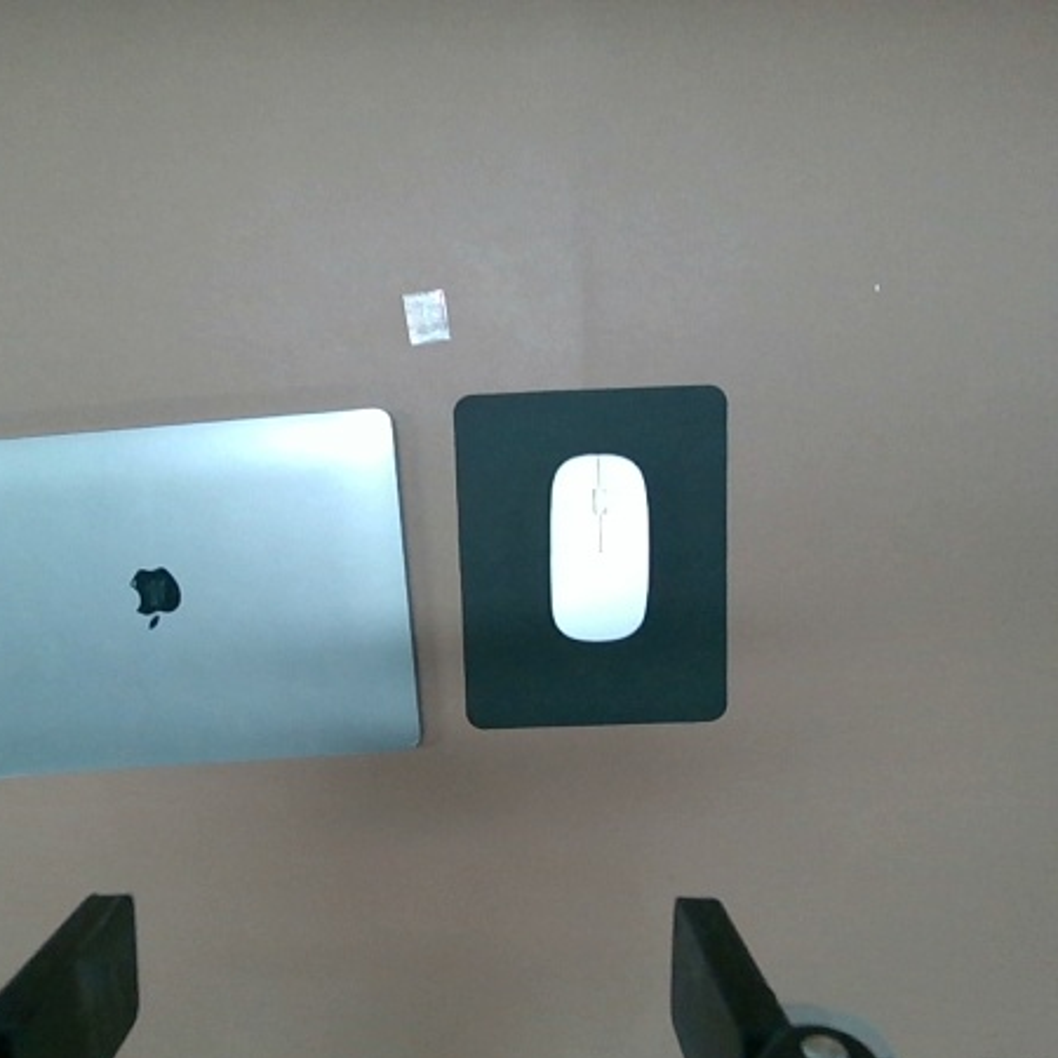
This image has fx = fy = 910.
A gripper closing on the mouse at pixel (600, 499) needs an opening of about 5.8 centimetres.
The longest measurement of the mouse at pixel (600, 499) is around 11.4 centimetres.
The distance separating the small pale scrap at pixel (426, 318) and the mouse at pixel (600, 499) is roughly 14.9 centimetres.
